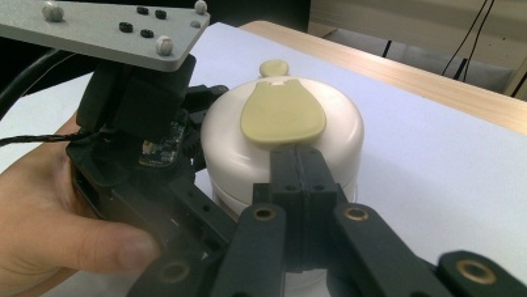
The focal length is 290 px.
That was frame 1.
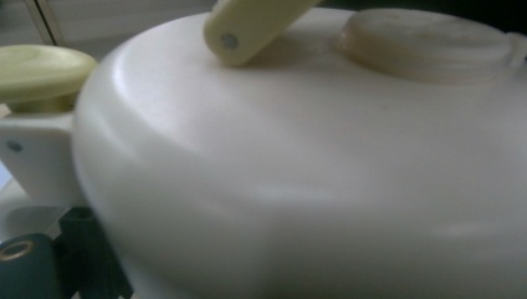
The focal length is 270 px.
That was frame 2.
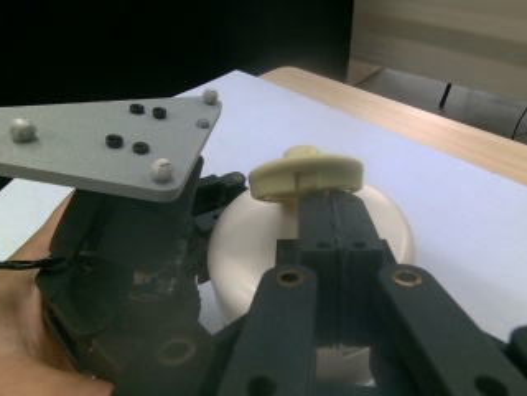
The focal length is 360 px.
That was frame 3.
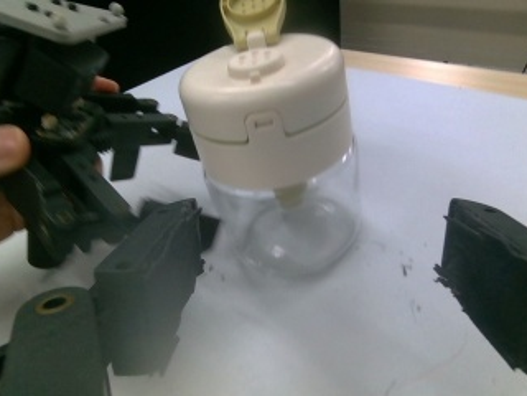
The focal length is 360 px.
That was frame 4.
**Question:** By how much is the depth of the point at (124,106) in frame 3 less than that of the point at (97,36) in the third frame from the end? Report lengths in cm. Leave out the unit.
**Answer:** 101.6

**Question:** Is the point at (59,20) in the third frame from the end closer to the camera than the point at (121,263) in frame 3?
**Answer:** No.

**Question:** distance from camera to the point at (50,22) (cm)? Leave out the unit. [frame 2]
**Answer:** 101.7

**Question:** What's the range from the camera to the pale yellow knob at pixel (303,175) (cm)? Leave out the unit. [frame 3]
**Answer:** 9.6

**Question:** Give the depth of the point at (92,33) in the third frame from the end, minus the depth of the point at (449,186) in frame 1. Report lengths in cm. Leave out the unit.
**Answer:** 88.3

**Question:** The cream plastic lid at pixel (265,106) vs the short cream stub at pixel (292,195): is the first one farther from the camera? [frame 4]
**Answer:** No.

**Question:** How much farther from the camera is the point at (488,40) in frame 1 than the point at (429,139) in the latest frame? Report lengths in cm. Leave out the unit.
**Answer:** 83.9

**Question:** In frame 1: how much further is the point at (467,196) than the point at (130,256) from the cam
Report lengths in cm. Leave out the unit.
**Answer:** 12.2

